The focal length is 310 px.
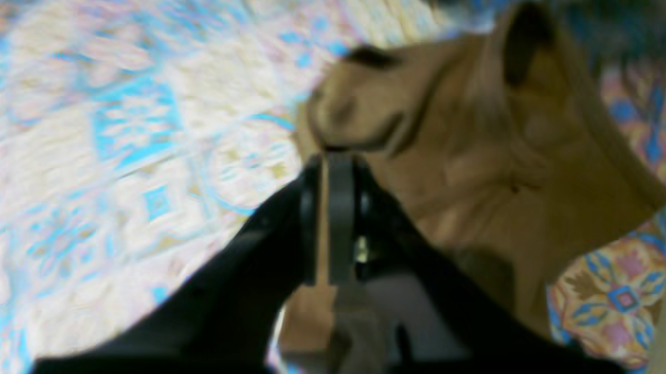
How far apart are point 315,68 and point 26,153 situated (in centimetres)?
29.4

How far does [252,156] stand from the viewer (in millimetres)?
254

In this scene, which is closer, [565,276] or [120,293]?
[565,276]

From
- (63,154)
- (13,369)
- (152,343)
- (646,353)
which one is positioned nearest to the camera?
(152,343)

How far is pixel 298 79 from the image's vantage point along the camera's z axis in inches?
10.53

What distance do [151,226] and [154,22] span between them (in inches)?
8.57

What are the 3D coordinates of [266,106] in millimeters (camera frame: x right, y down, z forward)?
(-57, -70, 265)

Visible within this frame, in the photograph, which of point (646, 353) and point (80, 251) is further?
point (80, 251)

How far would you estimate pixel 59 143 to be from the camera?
0.294 metres

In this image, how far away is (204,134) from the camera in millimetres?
268

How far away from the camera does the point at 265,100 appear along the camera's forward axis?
0.267 m

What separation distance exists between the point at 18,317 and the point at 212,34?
0.966 ft

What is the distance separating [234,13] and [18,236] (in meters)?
0.283

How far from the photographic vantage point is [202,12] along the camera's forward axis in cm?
30.9

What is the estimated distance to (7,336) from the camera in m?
0.239

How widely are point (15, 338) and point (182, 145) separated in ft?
0.658

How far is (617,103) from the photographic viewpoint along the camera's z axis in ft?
0.660

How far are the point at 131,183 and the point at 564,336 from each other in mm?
341

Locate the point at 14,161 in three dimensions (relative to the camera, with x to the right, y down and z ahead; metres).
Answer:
(-0.310, -0.025, 0.297)

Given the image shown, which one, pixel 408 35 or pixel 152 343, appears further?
pixel 408 35

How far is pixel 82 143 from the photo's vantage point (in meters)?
0.289

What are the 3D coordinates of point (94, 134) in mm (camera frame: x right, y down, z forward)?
(-225, -50, 290)

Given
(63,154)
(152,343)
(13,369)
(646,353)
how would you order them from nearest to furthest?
1. (152,343)
2. (646,353)
3. (13,369)
4. (63,154)
